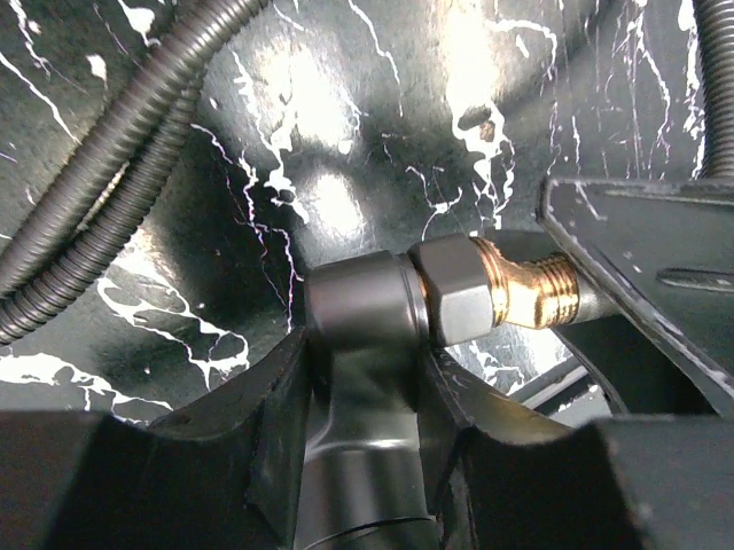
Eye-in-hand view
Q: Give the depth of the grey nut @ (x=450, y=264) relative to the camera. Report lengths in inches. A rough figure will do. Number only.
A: 4
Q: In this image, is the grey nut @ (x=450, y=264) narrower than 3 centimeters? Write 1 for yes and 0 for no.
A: 1
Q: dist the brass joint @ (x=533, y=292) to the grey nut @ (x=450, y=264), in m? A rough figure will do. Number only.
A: 0.03
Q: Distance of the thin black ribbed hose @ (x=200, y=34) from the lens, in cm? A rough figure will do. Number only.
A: 13
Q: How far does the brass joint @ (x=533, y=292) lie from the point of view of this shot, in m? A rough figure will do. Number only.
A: 0.12
